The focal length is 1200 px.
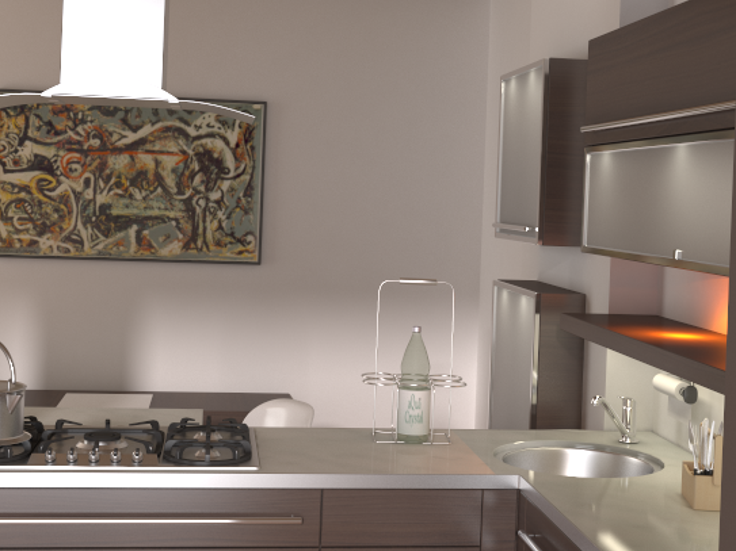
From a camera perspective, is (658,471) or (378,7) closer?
(658,471)

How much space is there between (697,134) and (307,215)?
352 centimetres

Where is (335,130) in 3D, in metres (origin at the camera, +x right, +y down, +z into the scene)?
(-0.16, -0.72, 5.92)

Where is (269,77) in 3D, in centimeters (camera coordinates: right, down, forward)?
(-49, -97, 586)

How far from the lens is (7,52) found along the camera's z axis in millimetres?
5695

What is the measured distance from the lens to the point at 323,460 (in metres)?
3.10

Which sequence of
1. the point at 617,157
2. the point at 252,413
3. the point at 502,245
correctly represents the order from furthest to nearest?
the point at 502,245 > the point at 252,413 > the point at 617,157

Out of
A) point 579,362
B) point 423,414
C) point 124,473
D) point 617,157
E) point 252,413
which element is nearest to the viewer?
point 124,473

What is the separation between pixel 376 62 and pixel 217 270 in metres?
1.29

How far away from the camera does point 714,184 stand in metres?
2.48

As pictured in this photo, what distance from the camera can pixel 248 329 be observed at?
593 cm

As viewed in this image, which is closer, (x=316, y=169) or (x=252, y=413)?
(x=252, y=413)

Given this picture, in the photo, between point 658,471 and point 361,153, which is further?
point 361,153

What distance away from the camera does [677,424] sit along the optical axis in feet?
11.4

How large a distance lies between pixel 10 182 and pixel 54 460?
10.1 feet

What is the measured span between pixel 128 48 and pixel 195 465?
1.04 metres

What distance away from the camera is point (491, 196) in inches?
230

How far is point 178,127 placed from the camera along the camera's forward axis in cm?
581

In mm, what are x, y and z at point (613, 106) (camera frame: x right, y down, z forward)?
(641, -442, 3107)

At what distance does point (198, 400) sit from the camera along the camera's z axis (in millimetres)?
5662

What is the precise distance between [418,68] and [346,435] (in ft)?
9.60

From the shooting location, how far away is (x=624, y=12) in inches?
140

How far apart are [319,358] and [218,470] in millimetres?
3028
